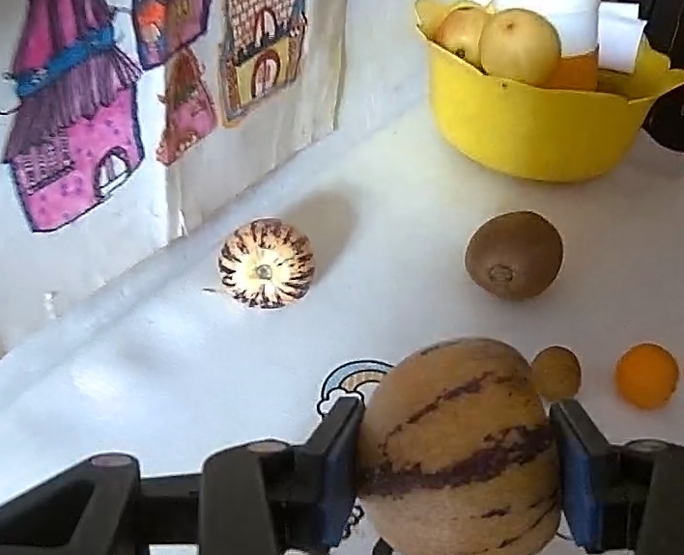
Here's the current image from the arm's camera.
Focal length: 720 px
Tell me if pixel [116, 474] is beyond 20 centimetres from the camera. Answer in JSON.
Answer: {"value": false}
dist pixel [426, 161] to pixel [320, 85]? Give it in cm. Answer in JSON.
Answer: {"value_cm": 11.2}
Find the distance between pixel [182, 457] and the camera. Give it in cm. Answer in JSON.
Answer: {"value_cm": 32.2}
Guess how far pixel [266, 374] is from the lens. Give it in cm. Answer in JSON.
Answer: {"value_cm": 36.7}
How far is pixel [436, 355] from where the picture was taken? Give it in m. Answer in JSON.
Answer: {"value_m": 0.136}
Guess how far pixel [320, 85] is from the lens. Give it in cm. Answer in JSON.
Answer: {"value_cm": 48.3}
